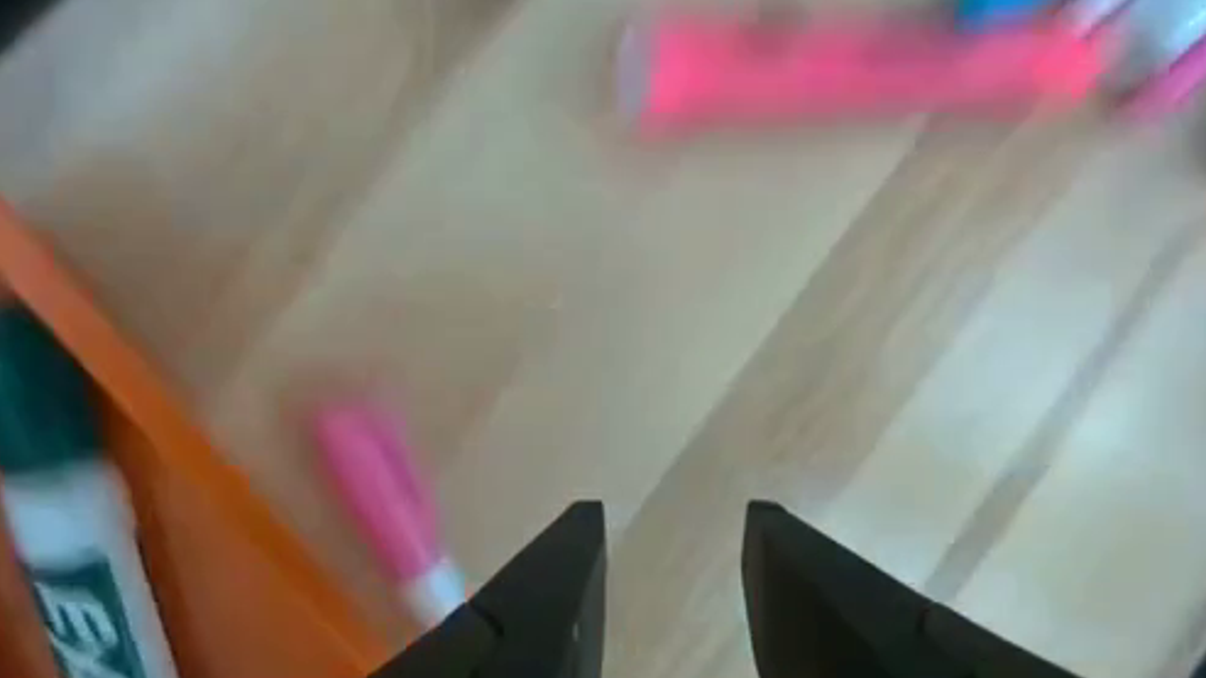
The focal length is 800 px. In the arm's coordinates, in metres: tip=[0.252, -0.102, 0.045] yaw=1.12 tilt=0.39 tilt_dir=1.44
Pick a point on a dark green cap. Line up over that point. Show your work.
Dark green cap: pixel (18, 370)
Where the gripper would land: (548, 435)
Error right in the picture ≈ -0.088 m
Error up in the picture ≈ 0.022 m
Picture right, in the arm's axes = (cos(yaw), sin(yaw)) = (cos(1.12), sin(1.12)) = (0.436, 0.900)
Picture up, in the arm's axes = (-sin(yaw), cos(yaw)) = (-0.900, 0.436)
Move = error right × picture right + error up × picture up = -0.088 × (0.436, 0.900) + 0.022 × (-0.900, 0.436) = (-0.058, -0.070) m
Target = tip + move = (0.252, -0.102) + (-0.058, -0.070) = (0.194, -0.172) m
Distance to move = √((-0.058)² + (-0.070)²) = 0.091 m
Lined up before the move (within 0.02 m)? 0.091 ≥ 0.02, so no
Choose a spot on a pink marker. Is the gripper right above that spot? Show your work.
Pink marker: pixel (375, 478)
Where the gripper would land: (548, 435)
Error right in the picture ≈ -0.036 m
Error up in the picture ≈ -0.003 m
Picture right, in the arm's axes = (cos(yaw), sin(yaw)) = (cos(1.12), sin(1.12)) = (0.436, 0.900)
Picture up, in the arm's axes = (-sin(yaw), cos(yaw)) = (-0.900, 0.436)
Move = error right × picture right + error up × picture up = -0.036 × (0.436, 0.900) + (-0.003) × (-0.900, 0.436) = (-0.013, -0.034) m
Target = tip + move = (0.252, -0.102) + (-0.013, -0.034) = (0.239, -0.136) m
Distance to move = √((-0.013)² + (-0.034)²) = 0.036 m
Lined up (within 0.02 m)? 0.036 ≥ 0.02, so no
